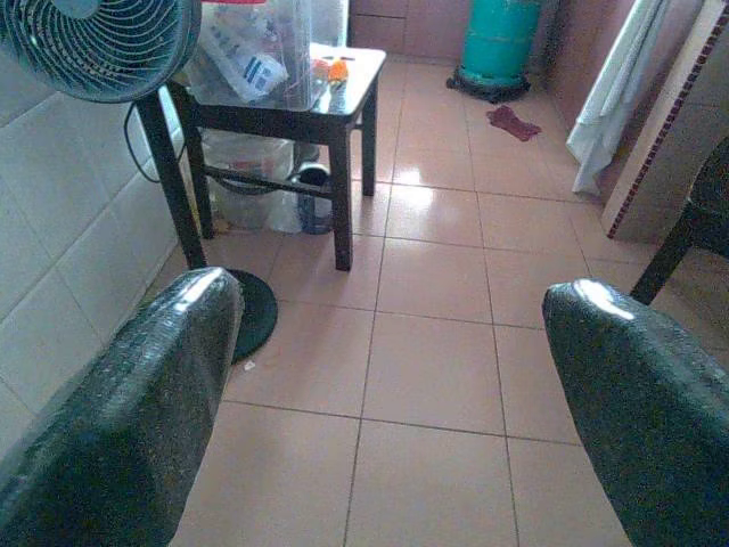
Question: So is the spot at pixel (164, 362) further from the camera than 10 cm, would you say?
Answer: No.

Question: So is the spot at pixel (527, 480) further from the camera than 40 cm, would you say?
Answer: Yes.

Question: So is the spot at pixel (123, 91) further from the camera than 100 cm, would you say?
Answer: No.

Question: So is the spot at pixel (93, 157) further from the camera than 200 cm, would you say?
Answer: No.

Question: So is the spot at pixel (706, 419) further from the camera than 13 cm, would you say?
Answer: No.

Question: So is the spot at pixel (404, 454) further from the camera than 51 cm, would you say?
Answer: Yes.

